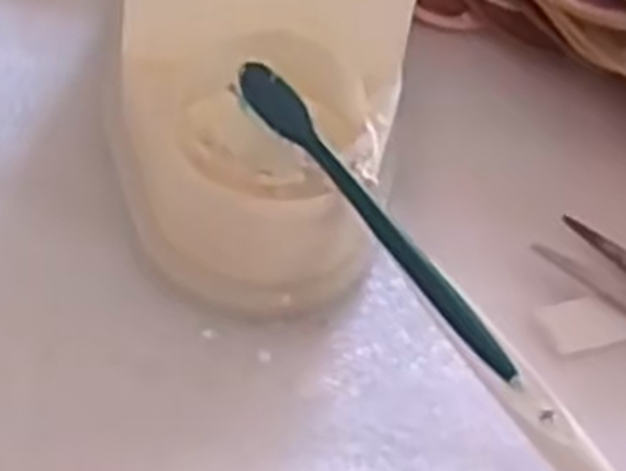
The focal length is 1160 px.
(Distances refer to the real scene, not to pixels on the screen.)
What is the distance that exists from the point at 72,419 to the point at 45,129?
4.66 inches

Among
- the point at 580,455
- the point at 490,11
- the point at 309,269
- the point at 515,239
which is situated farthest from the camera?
the point at 490,11

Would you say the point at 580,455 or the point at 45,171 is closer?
the point at 580,455

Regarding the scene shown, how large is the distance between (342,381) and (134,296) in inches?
2.77

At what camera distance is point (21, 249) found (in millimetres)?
371

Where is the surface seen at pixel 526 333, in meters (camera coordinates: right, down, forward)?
(0.068, 0.031, 0.374)

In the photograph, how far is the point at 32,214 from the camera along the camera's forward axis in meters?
0.381

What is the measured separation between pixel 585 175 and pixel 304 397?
166mm

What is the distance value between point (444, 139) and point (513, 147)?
28 millimetres

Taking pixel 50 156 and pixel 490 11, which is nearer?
pixel 50 156

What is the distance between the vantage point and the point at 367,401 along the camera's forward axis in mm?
353

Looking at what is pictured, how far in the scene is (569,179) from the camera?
1.488 feet

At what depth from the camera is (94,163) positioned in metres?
0.397

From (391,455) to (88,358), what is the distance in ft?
0.309

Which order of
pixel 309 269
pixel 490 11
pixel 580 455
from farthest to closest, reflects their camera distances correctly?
pixel 490 11 → pixel 309 269 → pixel 580 455

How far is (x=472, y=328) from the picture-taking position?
337mm

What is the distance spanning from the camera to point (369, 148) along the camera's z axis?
0.365 m

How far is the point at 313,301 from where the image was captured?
36.6 cm

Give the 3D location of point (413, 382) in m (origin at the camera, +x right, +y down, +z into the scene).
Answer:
(0.031, 0.045, 0.360)

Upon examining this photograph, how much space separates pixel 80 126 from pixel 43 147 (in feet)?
0.051

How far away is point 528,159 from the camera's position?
0.460 metres

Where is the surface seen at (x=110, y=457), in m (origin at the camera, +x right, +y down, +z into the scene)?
(-0.057, 0.062, 0.329)

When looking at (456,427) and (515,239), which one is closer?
(456,427)
